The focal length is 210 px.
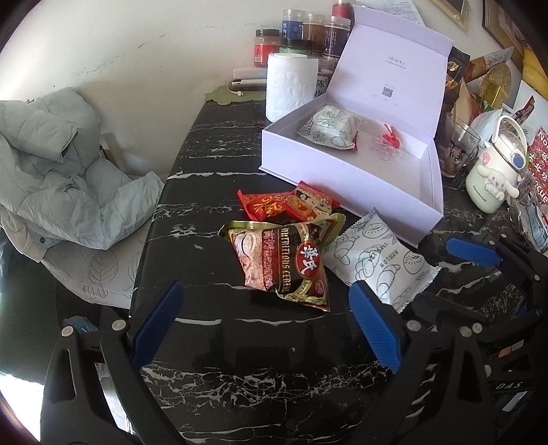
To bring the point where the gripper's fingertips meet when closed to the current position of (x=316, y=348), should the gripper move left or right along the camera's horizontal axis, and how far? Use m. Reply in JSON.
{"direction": "right", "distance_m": 0.040}

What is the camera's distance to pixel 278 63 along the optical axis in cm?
26.8

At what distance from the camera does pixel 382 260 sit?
14.2cm

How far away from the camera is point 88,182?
1.667ft

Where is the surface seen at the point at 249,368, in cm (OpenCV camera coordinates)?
(-1.4, 11.6, 13.4)

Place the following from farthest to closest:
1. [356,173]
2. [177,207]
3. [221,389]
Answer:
[177,207] > [356,173] > [221,389]

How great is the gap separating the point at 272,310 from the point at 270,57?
358mm

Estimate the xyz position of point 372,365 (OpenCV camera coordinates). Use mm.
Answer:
(90, 124, 131)

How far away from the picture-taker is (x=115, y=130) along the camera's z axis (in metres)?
0.567

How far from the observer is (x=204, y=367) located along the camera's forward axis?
132 millimetres

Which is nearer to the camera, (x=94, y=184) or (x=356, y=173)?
(x=356, y=173)

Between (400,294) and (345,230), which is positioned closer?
(400,294)

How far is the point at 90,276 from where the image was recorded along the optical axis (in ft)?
1.350

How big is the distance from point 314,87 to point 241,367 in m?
0.409

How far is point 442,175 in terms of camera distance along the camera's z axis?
29.8 cm

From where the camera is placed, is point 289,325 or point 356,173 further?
point 356,173

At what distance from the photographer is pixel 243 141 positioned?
0.317m

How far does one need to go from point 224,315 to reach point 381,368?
146 millimetres

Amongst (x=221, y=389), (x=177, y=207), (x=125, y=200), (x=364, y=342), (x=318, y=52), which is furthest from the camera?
(x=125, y=200)

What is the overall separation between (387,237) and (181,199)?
8.93 inches

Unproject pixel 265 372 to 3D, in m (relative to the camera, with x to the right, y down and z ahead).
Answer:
(-0.001, 0.119, 0.132)

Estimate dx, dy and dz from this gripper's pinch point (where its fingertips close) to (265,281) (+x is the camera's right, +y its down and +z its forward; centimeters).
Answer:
(-0.1, 1.0, 1.4)

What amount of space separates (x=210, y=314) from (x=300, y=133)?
269mm

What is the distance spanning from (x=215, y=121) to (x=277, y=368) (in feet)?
1.308

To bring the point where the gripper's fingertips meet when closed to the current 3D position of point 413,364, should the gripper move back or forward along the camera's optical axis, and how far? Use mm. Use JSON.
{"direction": "back", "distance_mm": 86}

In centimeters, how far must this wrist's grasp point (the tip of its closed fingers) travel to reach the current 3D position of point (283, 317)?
5.8

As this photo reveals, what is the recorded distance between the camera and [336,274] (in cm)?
17.6
